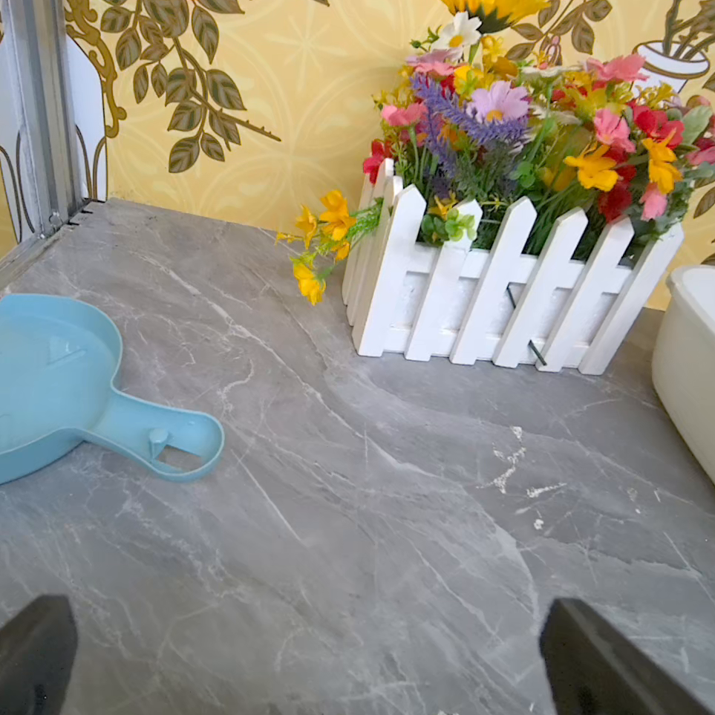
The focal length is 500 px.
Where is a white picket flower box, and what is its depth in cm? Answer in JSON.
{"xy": [426, 299], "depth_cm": 34.0}
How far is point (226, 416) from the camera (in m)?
0.30
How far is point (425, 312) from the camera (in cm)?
34.7
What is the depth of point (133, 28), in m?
0.45
